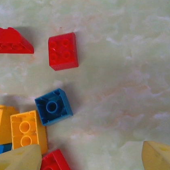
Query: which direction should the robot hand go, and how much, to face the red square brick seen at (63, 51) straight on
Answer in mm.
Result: left 31 millimetres, up 33 millimetres
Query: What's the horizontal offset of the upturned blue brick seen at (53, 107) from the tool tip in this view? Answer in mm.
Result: left 41 millimetres
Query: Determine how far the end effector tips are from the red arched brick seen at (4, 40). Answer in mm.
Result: 173 millimetres
